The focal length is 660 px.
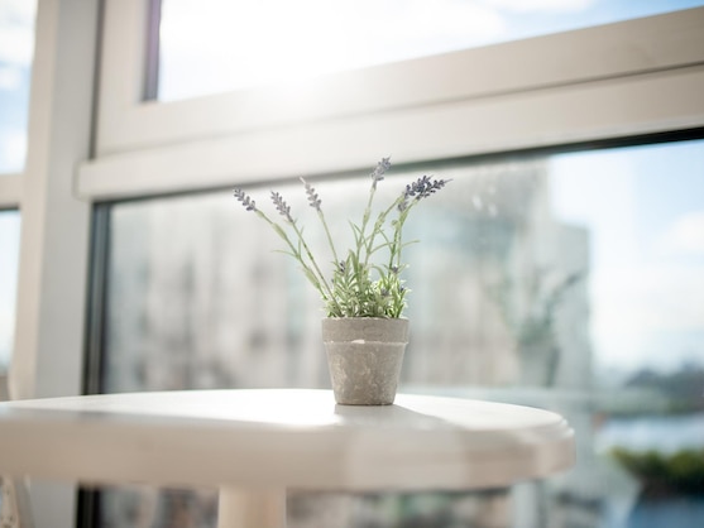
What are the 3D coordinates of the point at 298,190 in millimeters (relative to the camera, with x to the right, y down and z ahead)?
(-114, -159, 1433)

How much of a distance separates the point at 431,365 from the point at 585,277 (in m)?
0.33

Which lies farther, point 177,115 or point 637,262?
point 177,115

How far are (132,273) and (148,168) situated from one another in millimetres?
285

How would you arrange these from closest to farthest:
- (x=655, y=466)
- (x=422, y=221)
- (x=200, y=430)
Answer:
(x=200, y=430) < (x=655, y=466) < (x=422, y=221)

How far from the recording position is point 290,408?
28.3 inches

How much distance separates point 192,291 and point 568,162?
866 millimetres

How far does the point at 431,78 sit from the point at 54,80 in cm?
89

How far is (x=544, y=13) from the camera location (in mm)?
1273

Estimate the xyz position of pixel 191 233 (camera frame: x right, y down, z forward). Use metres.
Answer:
(-0.38, -0.07, 1.56)

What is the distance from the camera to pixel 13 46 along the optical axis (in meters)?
1.78

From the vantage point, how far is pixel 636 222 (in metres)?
1.15

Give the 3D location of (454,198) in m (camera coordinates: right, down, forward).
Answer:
(0.20, -0.13, 1.30)

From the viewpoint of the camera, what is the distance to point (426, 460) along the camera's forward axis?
0.45 m

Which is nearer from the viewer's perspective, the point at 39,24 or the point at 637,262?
the point at 637,262

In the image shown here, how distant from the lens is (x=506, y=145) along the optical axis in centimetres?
118

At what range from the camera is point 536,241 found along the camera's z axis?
1218mm

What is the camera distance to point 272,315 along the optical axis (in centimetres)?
144

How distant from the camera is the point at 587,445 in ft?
3.77

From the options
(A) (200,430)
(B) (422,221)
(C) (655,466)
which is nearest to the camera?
(A) (200,430)

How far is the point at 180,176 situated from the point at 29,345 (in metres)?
0.52

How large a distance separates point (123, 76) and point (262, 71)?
355 millimetres
